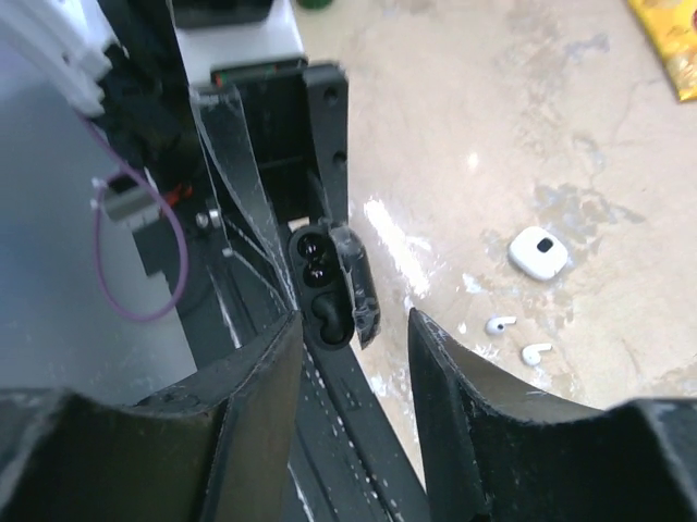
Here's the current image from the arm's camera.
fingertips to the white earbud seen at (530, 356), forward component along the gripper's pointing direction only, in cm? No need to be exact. 11
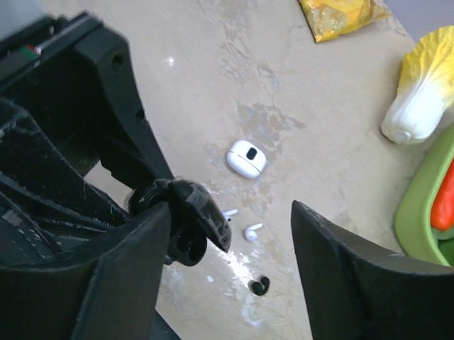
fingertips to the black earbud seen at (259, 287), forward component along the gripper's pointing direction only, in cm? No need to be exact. 4
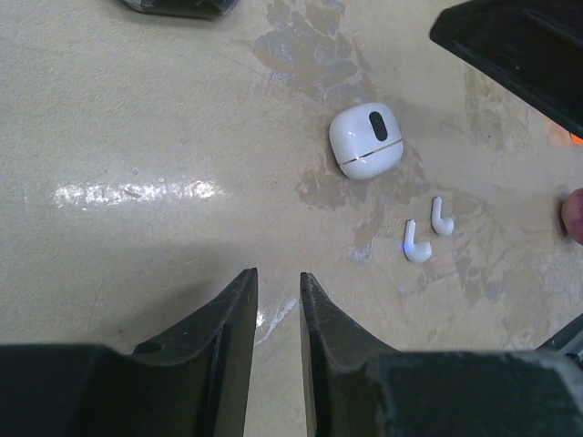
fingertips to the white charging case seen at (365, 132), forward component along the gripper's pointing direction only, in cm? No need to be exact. 10
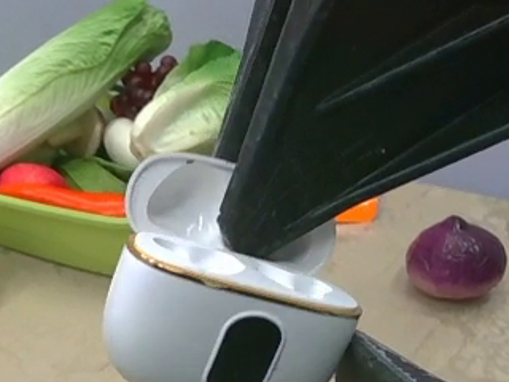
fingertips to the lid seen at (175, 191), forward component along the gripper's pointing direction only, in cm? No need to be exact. 2
